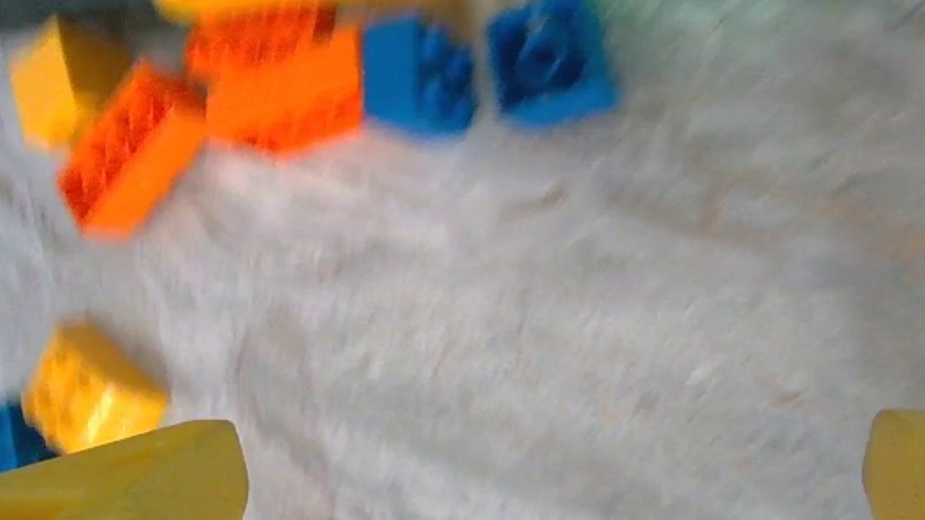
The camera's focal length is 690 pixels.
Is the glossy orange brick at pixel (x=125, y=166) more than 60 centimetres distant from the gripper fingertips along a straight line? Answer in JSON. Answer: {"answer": false}
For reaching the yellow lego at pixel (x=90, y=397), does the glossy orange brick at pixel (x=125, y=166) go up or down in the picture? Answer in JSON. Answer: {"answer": "down"}
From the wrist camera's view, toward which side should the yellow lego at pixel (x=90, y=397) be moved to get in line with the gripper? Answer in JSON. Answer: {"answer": "right"}
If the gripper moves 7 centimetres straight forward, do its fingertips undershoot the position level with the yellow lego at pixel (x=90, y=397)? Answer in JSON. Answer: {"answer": true}
